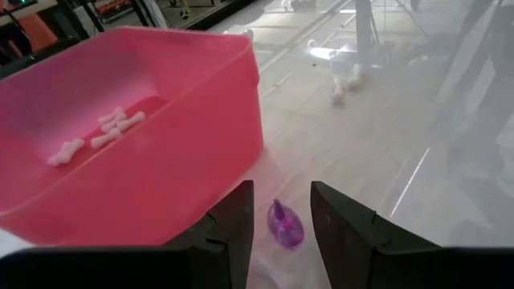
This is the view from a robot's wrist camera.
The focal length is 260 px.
Input: In the wrist cam view, is the pink bin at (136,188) up or down from where the gripper points, and by how much (inches)? Answer in a sentence.
Output: That's 0.2 inches up, gripper frame.
Input: Find the distance between the small white bone at (99,140) and the camera. [inches] Answer in a sentence.
Output: The camera is 8.3 inches from the small white bone at (99,140).
Input: Sideways distance, fingertips to the small white bone at (99,140) (inches)? Tell me briefly.
Output: Estimate: 5.6 inches to the left.
Input: For alignment with the pink bin, would you move the gripper left or right? Tell me briefly.
Output: Looks like left.
Input: Depth of the pink bin from the viewer (inches)? Answer in a sentence.
Output: I'd say 4.1 inches.
